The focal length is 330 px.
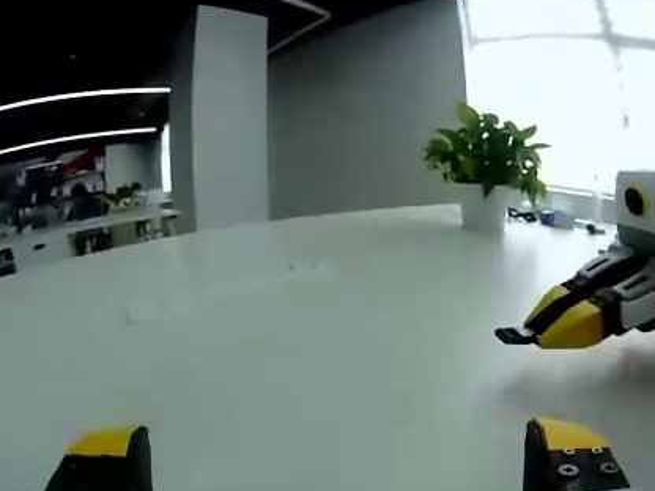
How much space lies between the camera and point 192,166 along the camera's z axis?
7.914ft

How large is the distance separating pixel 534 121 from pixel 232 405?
2487 millimetres

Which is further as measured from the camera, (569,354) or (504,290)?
(504,290)

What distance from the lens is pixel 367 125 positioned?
2833 millimetres

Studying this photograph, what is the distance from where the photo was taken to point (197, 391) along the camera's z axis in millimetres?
200

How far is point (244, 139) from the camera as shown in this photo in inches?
104.95

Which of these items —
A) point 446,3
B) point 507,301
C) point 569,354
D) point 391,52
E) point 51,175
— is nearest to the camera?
point 569,354

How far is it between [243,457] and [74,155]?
6.357 meters

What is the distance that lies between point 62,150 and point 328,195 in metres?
4.847

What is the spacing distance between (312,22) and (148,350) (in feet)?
11.675

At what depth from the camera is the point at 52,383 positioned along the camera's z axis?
182 millimetres

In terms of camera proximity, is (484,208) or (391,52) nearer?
(484,208)

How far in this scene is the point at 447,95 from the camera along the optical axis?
2.254 m

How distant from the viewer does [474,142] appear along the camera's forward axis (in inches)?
32.89

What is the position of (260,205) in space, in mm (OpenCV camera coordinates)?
(-587, -357, 2877)

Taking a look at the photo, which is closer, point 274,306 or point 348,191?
point 274,306

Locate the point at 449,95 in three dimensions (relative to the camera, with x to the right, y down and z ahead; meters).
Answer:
(0.923, -1.166, 2.243)

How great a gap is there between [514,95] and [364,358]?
247.5 cm

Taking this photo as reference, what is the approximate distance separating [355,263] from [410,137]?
231.8cm

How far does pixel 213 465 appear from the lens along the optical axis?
0.136 metres

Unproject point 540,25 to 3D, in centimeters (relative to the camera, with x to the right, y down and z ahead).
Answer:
(152.1, -163.4, 163.5)

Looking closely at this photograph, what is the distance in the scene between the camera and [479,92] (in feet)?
7.112

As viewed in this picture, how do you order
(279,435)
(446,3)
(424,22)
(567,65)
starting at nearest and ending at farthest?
1. (279,435)
2. (567,65)
3. (446,3)
4. (424,22)
